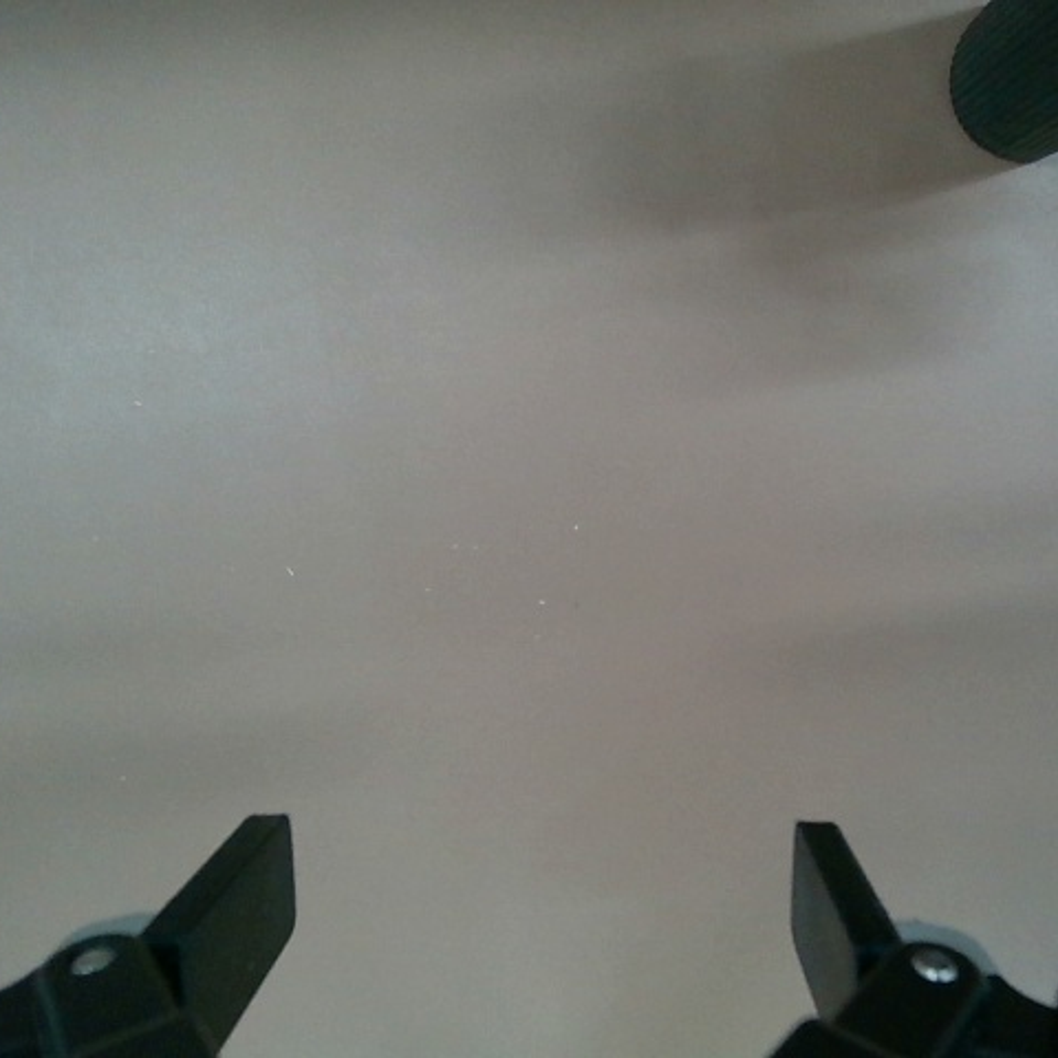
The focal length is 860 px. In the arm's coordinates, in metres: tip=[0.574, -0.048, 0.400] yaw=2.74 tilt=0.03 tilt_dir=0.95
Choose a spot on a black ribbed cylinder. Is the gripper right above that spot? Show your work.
Black ribbed cylinder: at (1050, 71)
Going straight down, the gripper lands at: (588, 535)
Gap right in the picture ≈ 0.231 m
Gap up in the picture ≈ 0.244 m
Picture right, in the arm's axes = (cos(yaw), sin(yaw)) = (cos(2.74), sin(2.74)) = (-0.920, 0.391)
Picture up, in the arm's axes = (-sin(yaw), cos(yaw)) = (-0.391, -0.920)
Move = gap right · picture right + gap up · picture up = 0.231 · (-0.920, 0.391) + 0.244 · (-0.391, -0.920) = (-0.308, -0.134) m
New position = tip + move = (0.574, -0.048) + (-0.308, -0.134) = (0.266, -0.182) m
Length of the move = √((-0.308)² + (-0.134)²) = 0.336 m
Lined up (within 0.02 m)? 0.336 ≥ 0.02, so no
